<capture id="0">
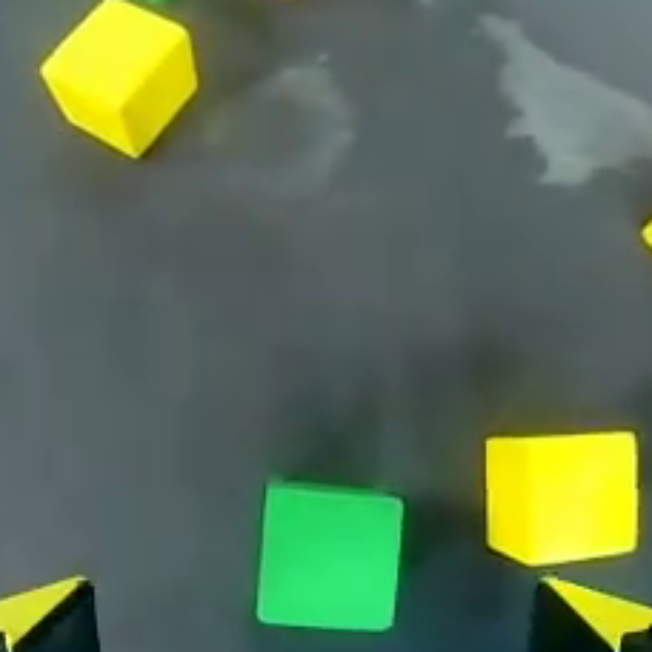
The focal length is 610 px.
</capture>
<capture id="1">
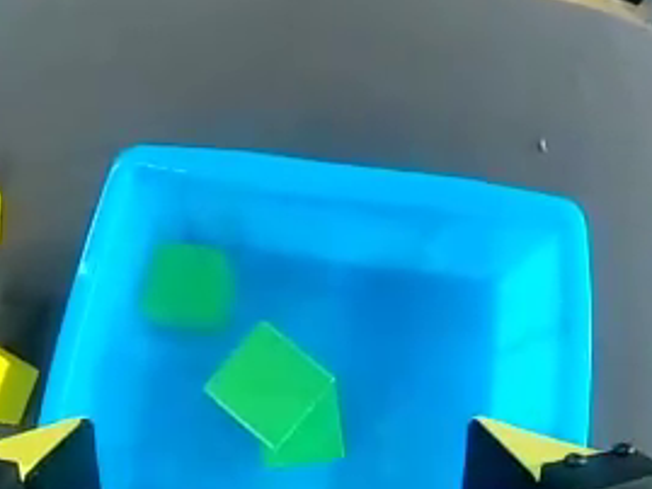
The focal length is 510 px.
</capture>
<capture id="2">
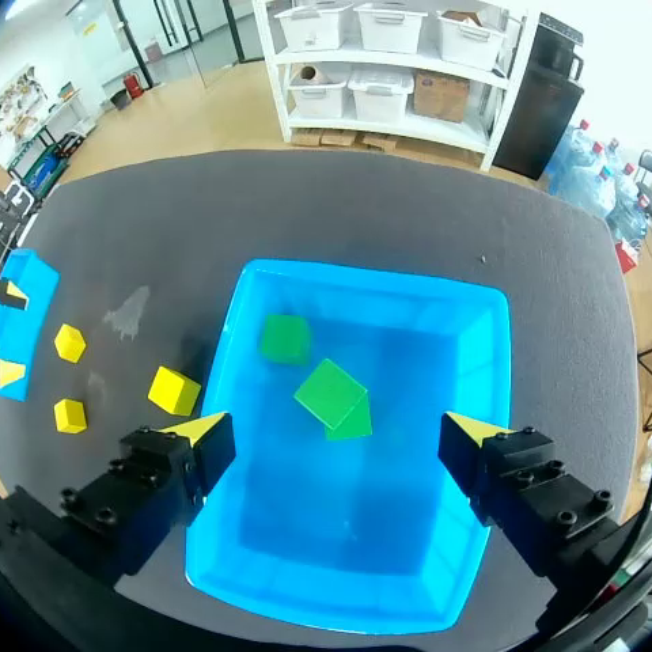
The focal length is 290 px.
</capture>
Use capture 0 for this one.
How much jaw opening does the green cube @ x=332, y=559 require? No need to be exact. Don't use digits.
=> three centimetres
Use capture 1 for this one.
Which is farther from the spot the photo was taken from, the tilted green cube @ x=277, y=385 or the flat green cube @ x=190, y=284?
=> the flat green cube
